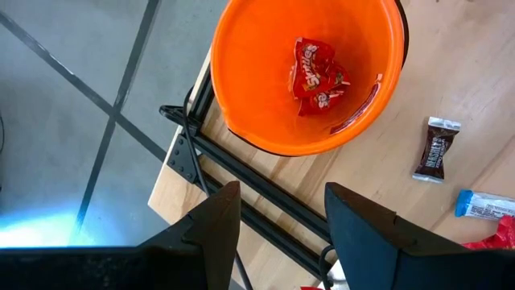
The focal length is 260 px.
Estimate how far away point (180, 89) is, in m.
1.453
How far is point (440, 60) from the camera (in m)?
0.289
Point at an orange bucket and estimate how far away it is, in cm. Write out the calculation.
Location: (362, 26)
Edge pixels: (212, 78), (398, 78)
Size in the image = 398 - 212 = 186 px
Physical size ≈ 16.2 cm
Depth = focal length · physical size / size in the image = 260 · 16.2 / 186 = 22.6 cm
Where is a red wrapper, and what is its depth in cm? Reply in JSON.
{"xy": [501, 241], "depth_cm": 27.4}
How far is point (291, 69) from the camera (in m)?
0.338
